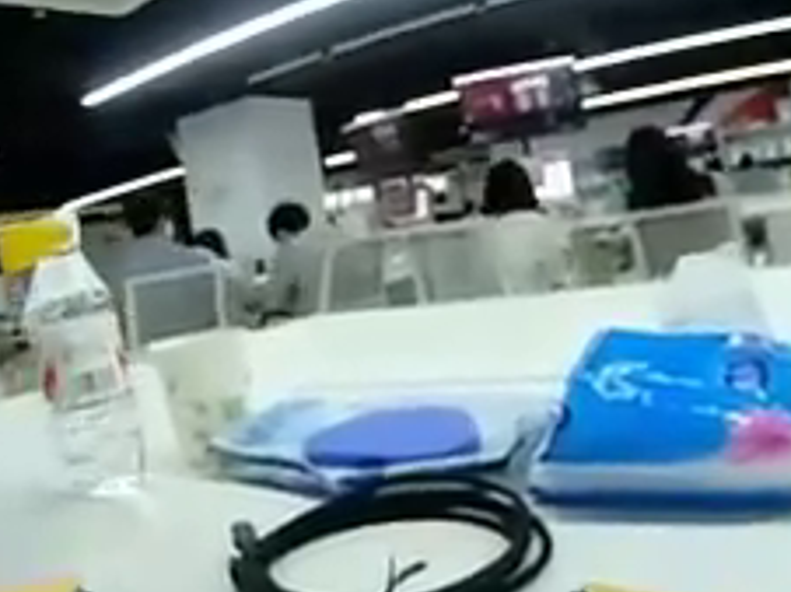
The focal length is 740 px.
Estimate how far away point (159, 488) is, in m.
0.47
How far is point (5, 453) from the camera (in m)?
0.64
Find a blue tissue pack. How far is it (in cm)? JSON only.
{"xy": [680, 422], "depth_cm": 28.9}
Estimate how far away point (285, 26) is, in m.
4.76
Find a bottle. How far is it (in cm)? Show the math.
Location: (75, 327)
Opposite edges: (55, 258), (113, 492)
Size in pixels = sqrt((113 - 55)^2 + (492 - 258)^2) = 241 px
Actual size ≈ 14.8 cm
Depth = focal length * actual size / size in pixels = 740 * 14.8 / 241 = 45.4 cm
